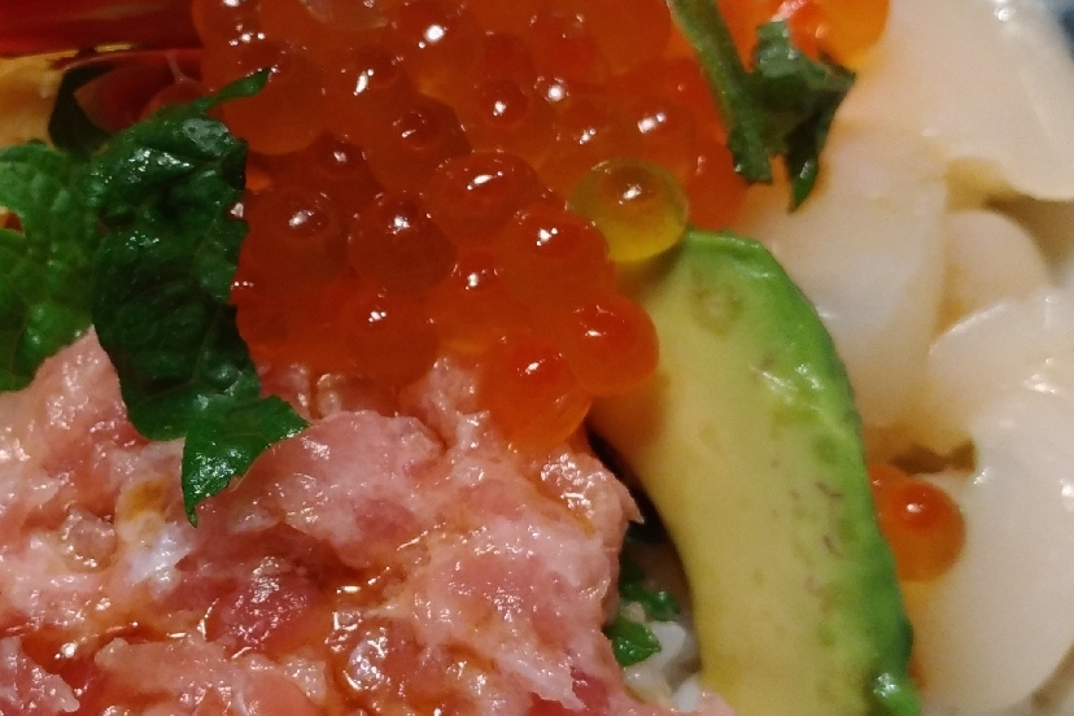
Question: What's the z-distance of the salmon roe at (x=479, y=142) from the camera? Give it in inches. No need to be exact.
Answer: 10 in.

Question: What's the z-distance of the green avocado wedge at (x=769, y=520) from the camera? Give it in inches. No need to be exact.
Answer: 10 in.

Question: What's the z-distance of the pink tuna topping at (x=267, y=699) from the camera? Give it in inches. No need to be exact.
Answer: 9 in.

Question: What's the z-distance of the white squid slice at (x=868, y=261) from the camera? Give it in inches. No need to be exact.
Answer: 11 in.

